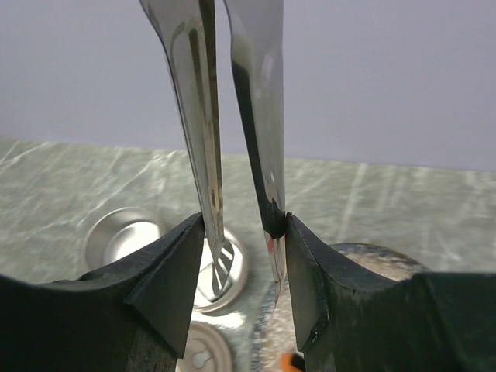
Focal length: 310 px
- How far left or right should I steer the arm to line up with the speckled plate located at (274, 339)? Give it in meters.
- 0.032 m to the right
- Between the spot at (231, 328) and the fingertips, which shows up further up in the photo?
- the fingertips
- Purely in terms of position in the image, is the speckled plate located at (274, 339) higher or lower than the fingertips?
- lower
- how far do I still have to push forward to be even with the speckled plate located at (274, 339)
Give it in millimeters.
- 14 mm
